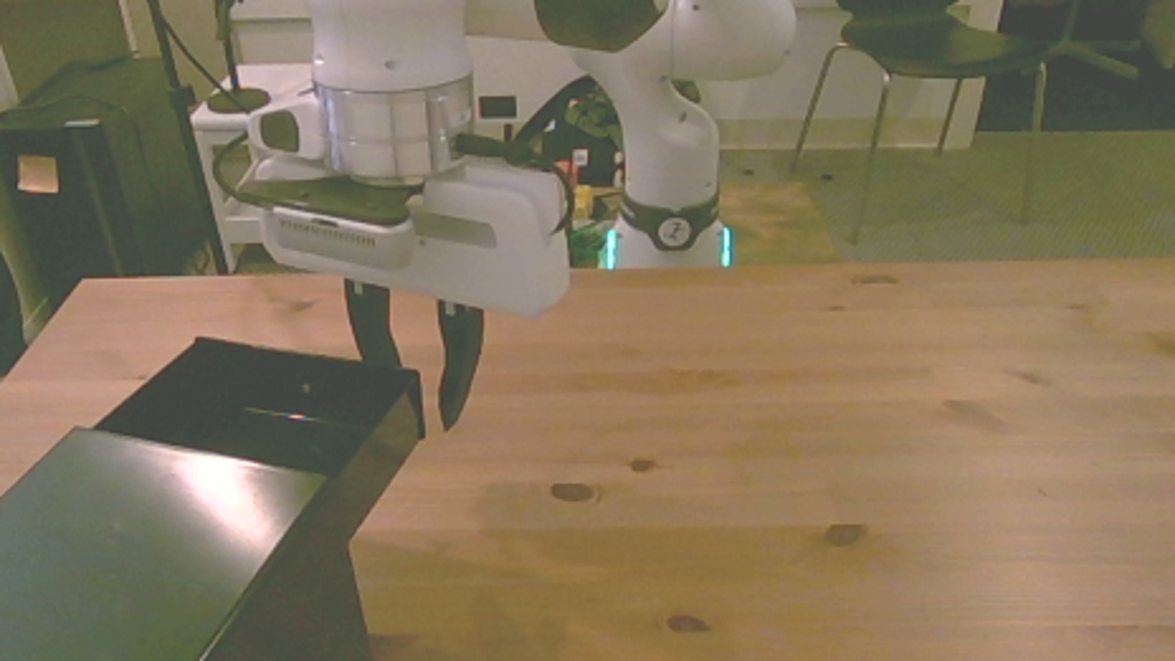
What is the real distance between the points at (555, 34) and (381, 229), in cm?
14.6
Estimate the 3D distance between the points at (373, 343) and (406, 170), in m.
0.138
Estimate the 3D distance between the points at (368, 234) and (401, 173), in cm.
6.4
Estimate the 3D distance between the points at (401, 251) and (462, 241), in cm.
4.3
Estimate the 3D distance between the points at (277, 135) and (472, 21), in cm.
12.7
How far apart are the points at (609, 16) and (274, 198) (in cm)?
22.3
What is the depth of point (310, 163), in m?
0.549
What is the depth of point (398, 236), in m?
0.563
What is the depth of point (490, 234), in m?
0.535
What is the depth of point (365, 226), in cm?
57.1
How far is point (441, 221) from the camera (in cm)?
54.7
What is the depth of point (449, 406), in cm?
61.1
